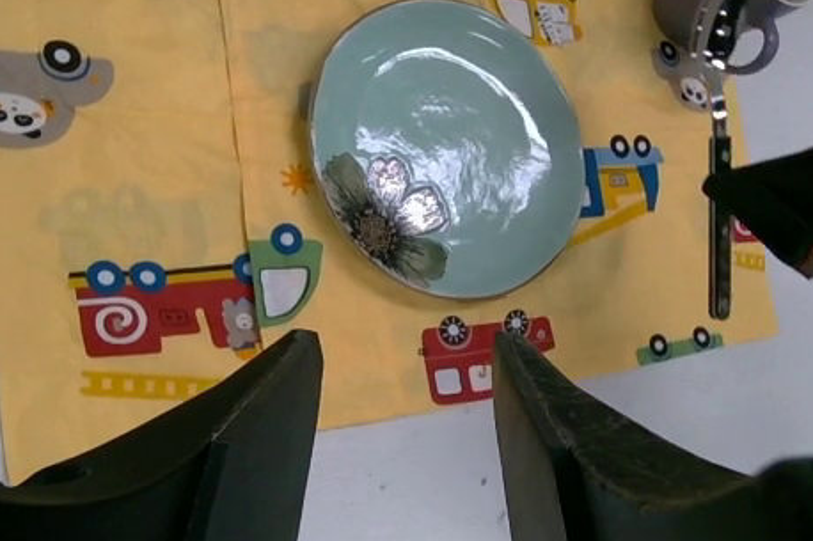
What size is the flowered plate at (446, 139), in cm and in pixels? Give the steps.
True span ≈ 19.5 cm
Edge pixels: (360, 19), (532, 276)
Span in the image = √((532 - 360)² + (276 - 19)²) = 309 px
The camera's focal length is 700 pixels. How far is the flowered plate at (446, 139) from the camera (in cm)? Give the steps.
Distance = focal length · true span / span in the image = 700 · 19.5 / 309 = 44.2 cm
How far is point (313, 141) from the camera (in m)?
0.401
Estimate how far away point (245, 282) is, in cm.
39.5
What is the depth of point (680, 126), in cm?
56.1
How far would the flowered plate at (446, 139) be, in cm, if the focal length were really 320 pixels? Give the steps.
Distance = focal length · true span / span in the image = 320 · 19.5 / 309 = 20.2 cm
